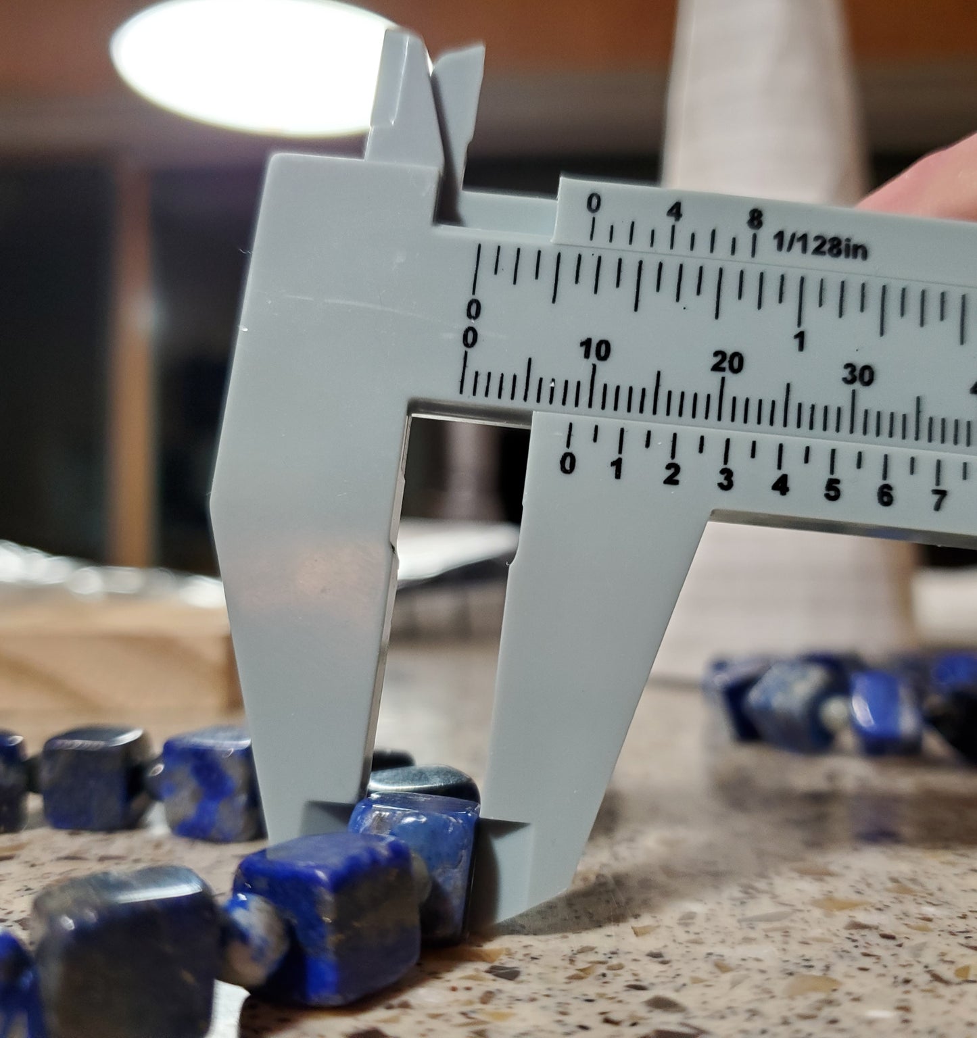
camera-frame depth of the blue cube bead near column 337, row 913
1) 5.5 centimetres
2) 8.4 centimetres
2

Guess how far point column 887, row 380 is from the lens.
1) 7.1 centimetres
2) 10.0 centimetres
2

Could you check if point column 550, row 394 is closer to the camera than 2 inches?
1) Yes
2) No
2

